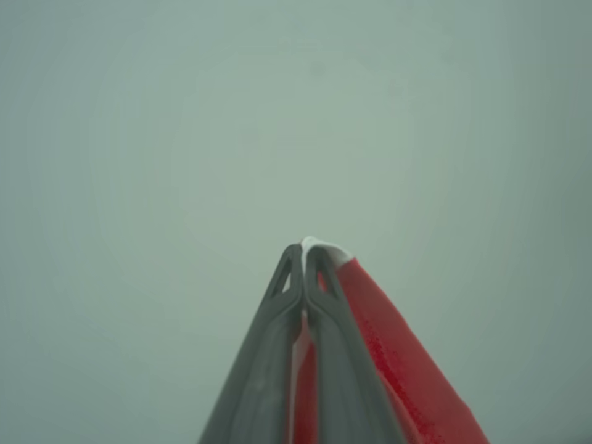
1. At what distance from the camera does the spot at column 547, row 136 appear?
Approximately 47.5 centimetres
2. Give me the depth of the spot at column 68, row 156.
Approximately 45.5 centimetres
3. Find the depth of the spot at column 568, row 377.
Approximately 48.0 centimetres
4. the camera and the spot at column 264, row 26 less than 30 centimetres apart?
No
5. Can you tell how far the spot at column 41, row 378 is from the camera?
Approximately 48.5 centimetres
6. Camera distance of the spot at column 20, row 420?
Approximately 48.4 centimetres
